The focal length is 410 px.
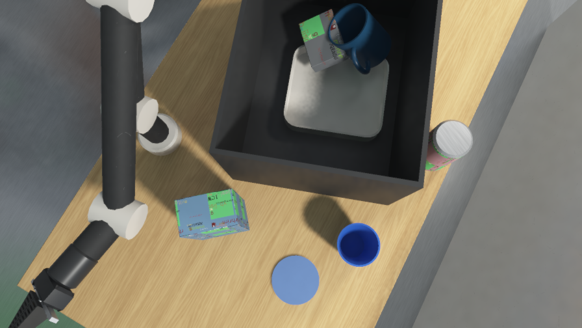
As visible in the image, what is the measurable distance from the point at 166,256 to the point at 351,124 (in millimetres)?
431

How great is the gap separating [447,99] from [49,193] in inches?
51.35

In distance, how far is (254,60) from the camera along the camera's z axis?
0.766 m

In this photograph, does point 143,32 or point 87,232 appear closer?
point 87,232

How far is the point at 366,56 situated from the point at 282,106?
0.185 metres

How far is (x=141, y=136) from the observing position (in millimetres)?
770

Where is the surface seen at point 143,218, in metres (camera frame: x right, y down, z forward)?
(-0.233, 0.086, 0.645)

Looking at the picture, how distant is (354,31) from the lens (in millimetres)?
807

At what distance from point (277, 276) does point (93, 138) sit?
101.1cm

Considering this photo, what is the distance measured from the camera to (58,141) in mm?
1439

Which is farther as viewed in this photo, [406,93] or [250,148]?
[250,148]

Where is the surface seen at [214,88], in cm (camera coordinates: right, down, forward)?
(-15.4, -15.3, 82.5)

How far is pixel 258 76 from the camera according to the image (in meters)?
0.826

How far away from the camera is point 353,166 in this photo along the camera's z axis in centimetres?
78.5

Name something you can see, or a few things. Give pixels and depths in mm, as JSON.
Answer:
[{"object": "can", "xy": [447, 144], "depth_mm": 669}, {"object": "box", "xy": [211, 215], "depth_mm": 617}, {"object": "mug", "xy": [366, 41], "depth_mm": 730}, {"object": "cup", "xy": [358, 245], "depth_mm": 753}]

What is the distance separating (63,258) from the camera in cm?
58.3

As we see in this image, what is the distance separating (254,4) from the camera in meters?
0.680

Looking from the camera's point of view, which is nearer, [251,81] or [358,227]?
[358,227]
